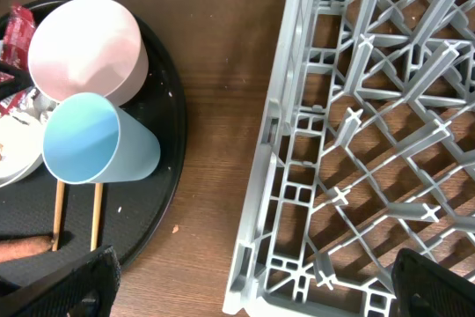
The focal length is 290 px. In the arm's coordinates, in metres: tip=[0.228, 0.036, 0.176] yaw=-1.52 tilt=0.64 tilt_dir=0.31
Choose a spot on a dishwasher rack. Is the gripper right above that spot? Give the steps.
Dishwasher rack: pixel (395, 132)
Spot straight below the gripper: (288, 229)
Offset right in the picture: about 0.103 m
Offset up in the picture: about 0.090 m
Picture right, in the arm's axes = (cos(yaw), sin(yaw)) = (cos(-1.52), sin(-1.52)) = (0.051, -0.999)
Picture up, in the arm's axes = (-sin(yaw), cos(yaw)) = (0.999, 0.051)
Move = offset right * picture right + offset up * picture up = 0.103 * (0.051, -0.999) + 0.090 * (0.999, 0.051) = (0.095, -0.098) m
Target = tip + move = (0.228, 0.036) + (0.095, -0.098) = (0.323, -0.062) m
Distance to move = sqrt(0.095^2 + (-0.098)^2) = 0.136 m
Lined up (within 0.02 m)? 0.136 >= 0.02, so no
